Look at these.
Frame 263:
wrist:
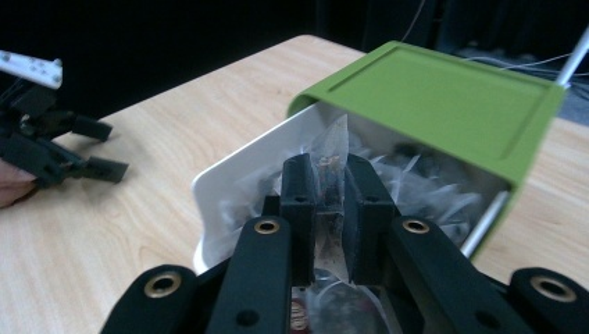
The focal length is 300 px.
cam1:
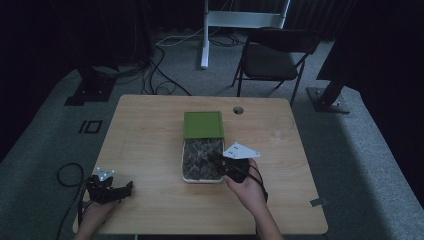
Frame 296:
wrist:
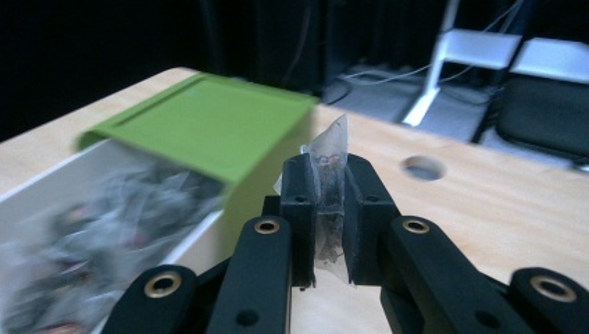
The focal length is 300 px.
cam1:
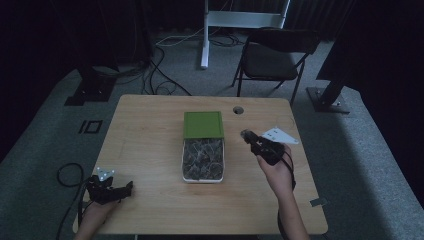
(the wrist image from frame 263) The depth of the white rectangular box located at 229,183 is 201 mm.
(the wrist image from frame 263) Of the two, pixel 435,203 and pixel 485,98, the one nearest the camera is pixel 435,203.
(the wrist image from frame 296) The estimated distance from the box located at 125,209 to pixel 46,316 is 69 mm.
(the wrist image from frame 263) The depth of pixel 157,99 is 468 mm.
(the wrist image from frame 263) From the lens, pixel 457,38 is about 1657 mm away.
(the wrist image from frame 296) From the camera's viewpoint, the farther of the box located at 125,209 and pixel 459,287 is the box located at 125,209.
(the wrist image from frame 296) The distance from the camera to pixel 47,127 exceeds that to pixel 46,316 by 313 mm.
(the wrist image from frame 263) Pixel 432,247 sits 63 mm from the camera.
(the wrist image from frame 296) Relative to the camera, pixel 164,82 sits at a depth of 600 mm.
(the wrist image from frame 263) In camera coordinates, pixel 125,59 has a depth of 791 mm.
